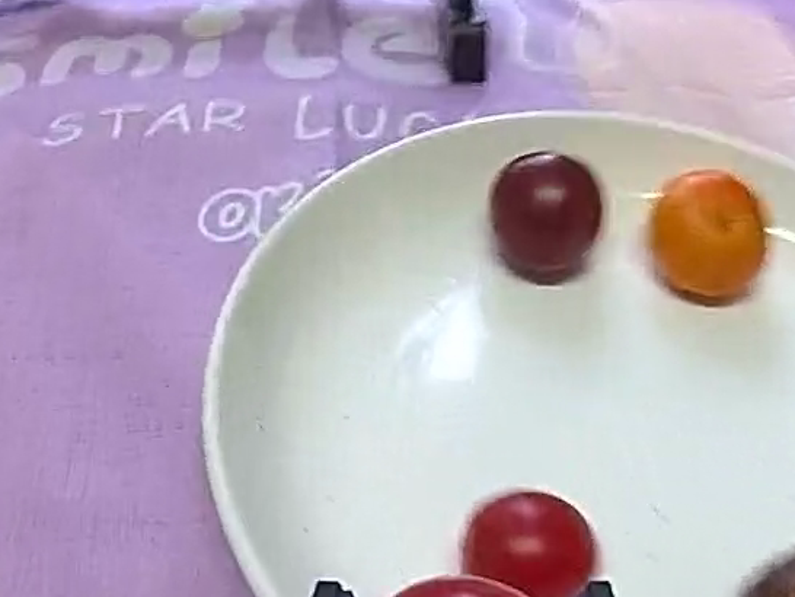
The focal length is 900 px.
**Question:** Left or right: which direction should I push the dark fruit at column 540, row 197 to widen its gap from the photo's centre line?
**Answer:** right

**Question:** Which way should the dark fruit at column 540, row 197 slide to get farther from the centre of the photo, right or left?
**Answer:** right

